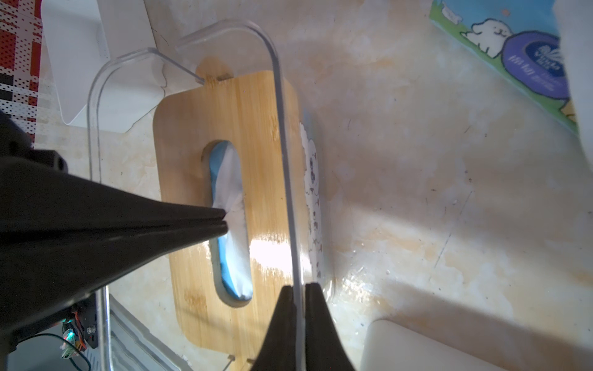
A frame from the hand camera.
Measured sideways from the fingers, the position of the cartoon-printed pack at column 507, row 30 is 10.2 centimetres to the right.
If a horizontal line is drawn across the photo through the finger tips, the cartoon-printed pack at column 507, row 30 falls above it.
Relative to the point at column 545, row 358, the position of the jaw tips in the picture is higher.
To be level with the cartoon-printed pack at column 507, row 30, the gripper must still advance 6.0 centimetres.
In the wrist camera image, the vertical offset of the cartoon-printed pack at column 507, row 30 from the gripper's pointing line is 10.5 centimetres up.
